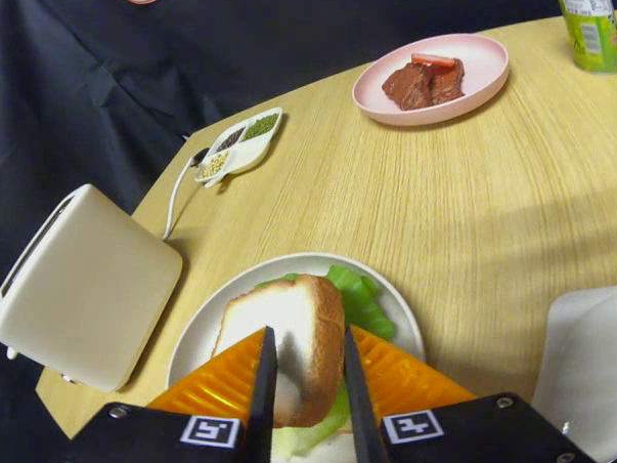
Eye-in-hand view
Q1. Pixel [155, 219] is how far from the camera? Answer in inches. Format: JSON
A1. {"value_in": 22.7}

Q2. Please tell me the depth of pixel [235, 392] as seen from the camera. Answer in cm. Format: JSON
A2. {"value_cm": 9.7}

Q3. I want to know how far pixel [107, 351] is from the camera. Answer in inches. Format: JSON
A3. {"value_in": 11.0}

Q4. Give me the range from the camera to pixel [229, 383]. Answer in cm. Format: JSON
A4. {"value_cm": 10.2}

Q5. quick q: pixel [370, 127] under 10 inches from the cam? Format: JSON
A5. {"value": false}

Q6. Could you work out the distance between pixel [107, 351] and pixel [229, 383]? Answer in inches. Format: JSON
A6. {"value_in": 10.5}

